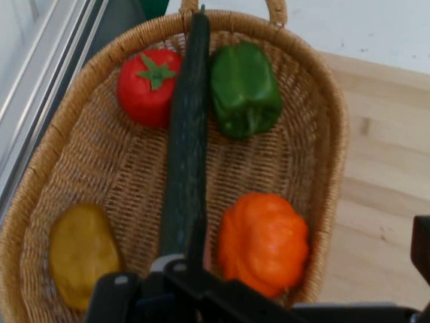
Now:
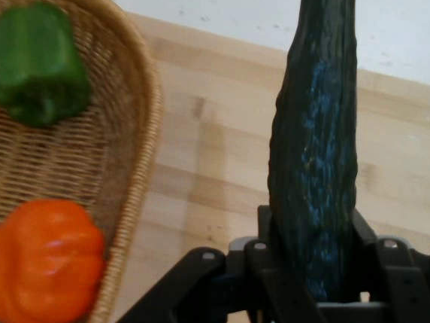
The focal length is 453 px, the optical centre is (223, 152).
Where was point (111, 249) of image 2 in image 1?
[319, 233]
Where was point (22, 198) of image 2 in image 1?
[229, 194]
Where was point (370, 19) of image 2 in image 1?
out of view
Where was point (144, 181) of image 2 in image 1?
[339, 182]
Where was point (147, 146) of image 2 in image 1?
[340, 154]
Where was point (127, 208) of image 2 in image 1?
[328, 202]
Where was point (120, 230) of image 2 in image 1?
[324, 218]
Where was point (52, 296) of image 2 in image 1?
[275, 264]
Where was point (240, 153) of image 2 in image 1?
[406, 165]
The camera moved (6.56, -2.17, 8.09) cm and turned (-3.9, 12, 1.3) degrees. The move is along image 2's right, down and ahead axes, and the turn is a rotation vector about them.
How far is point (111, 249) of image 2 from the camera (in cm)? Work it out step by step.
In image 1: (319, 233)
Lens distortion: small
Corrected for the turn = (319, 233) rotated by (3.9, -12, -1.3) degrees = (224, 199)
Shift in x = 224 - 111 = 113 px
Pixels from centre = 224 - 223 = 1 px
Depth = (focal length * move right - pixels from centre * move ahead) / shift = (453 * 6.56 - 1 * 8.09) / 113 = (2971.68 - 8.09) / 113 = 2963.59 / 113 = 26.2 cm
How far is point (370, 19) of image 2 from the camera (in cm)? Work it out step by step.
In image 1: out of view, so can't triangulate
Depth ≈ 46.4 cm
